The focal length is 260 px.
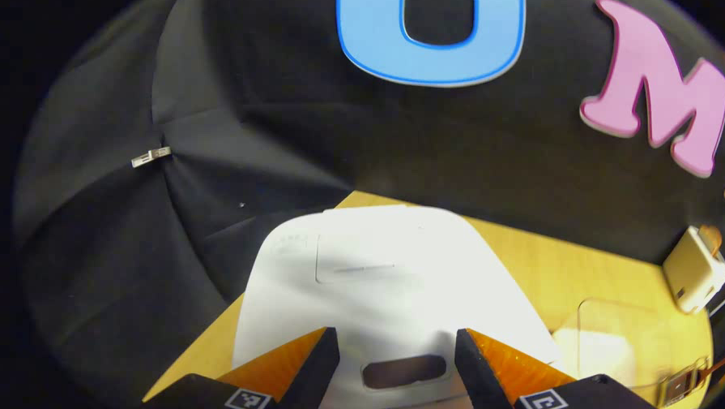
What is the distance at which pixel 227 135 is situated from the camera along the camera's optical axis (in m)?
0.560

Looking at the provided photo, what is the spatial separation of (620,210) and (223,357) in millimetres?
770

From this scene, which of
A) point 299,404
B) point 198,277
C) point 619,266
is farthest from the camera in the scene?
point 198,277

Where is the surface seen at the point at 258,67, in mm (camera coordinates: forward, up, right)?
(444, 325, -224)

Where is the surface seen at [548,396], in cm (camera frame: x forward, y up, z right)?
(4.7, -7.3, 6.1)

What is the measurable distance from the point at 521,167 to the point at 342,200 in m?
0.446

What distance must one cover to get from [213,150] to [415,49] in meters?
0.513

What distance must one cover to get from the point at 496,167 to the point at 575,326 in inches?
13.36

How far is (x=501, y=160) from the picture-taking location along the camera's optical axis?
410 mm

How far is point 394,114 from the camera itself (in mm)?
433

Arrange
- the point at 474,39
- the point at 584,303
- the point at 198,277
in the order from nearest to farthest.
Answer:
1. the point at 584,303
2. the point at 474,39
3. the point at 198,277

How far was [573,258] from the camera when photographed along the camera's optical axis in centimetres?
42.7

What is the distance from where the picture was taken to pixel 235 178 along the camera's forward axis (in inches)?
24.30

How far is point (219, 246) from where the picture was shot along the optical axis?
655 mm

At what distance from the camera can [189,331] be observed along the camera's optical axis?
1.903 feet

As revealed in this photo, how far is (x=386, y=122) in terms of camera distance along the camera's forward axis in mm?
455

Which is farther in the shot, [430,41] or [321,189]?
[321,189]

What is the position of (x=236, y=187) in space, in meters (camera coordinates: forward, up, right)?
(0.629, 0.058, -0.331)

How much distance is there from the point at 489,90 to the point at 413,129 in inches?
6.20

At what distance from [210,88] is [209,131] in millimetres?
124

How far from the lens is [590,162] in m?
0.317

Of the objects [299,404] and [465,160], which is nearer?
[299,404]

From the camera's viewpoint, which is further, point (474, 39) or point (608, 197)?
point (608, 197)
